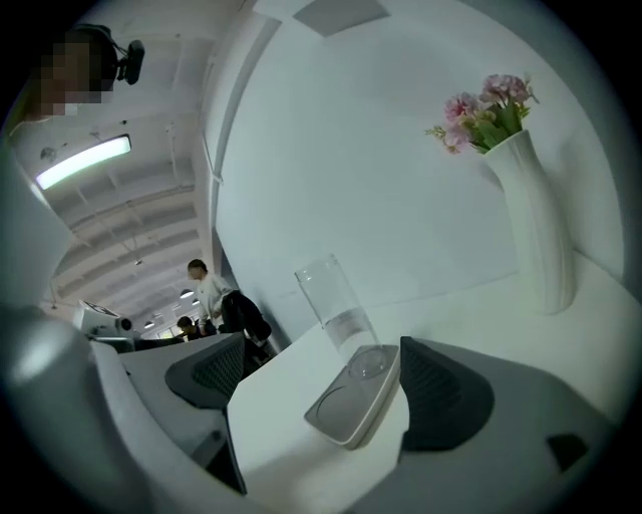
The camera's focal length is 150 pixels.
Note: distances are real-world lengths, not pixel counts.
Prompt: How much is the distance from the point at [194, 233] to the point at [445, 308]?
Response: 4.883 m

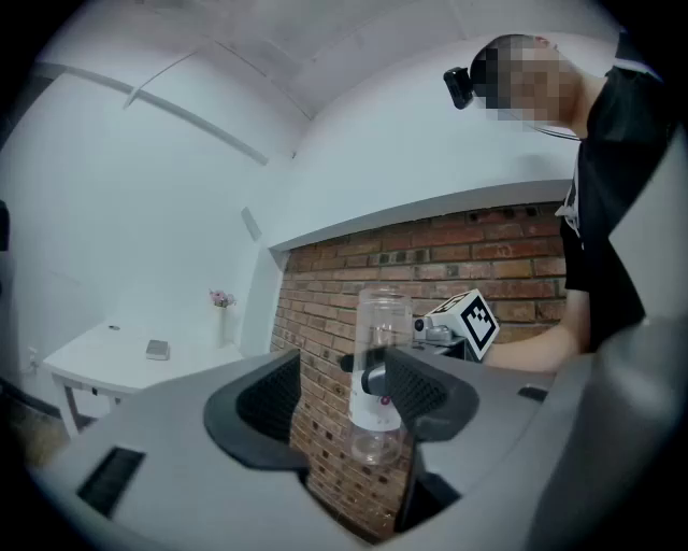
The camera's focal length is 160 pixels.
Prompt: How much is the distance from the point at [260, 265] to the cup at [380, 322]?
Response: 0.992 m

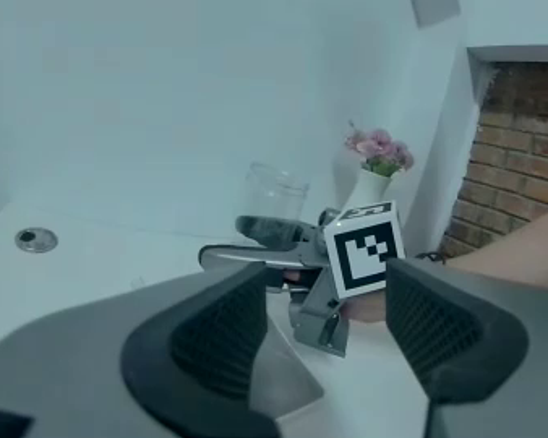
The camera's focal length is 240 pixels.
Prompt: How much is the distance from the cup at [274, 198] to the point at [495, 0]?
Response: 0.788 m

